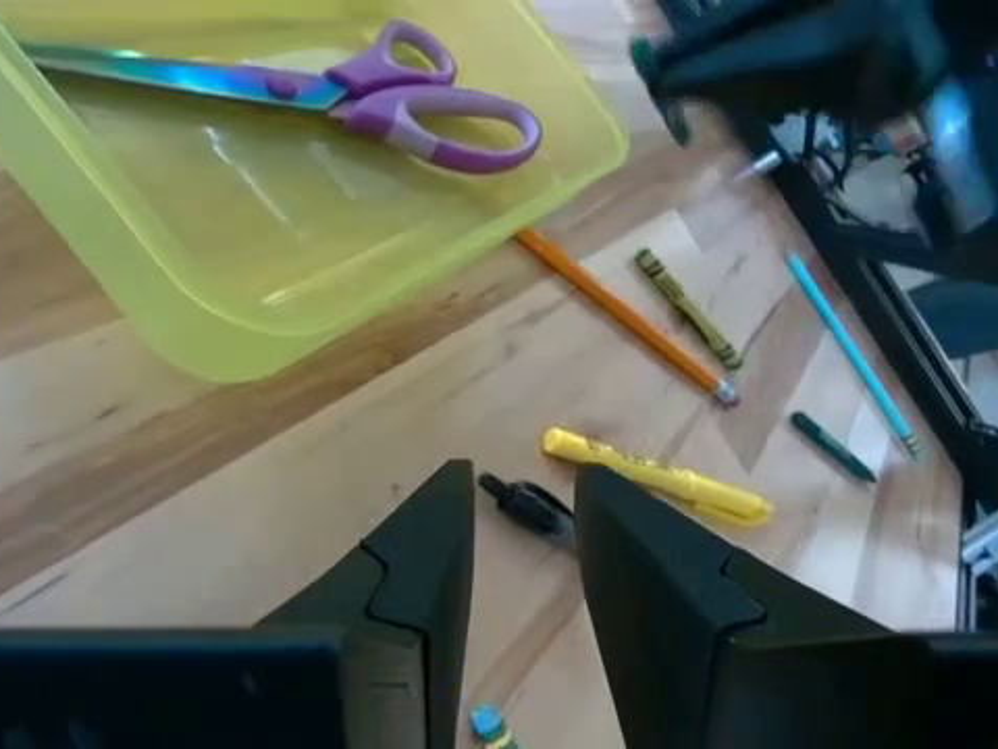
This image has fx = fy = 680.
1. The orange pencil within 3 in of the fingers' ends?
no
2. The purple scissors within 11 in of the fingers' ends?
yes
